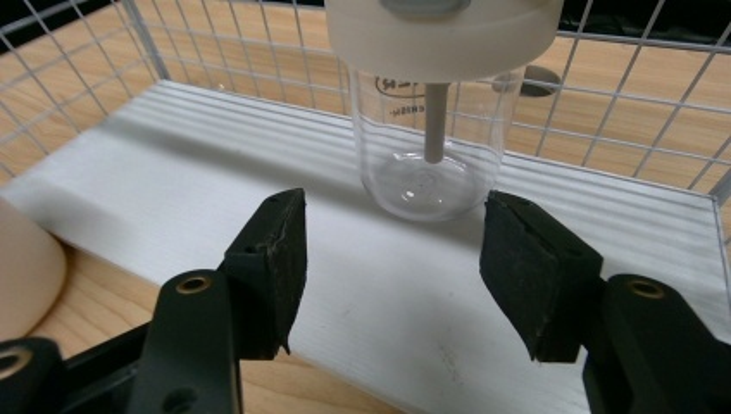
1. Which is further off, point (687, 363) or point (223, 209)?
I think point (223, 209).
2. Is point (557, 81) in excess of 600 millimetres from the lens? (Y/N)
N
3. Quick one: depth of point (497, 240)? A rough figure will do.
Depth: 96 millimetres.
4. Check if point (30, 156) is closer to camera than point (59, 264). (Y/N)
N
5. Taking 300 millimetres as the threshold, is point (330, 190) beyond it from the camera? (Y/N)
N
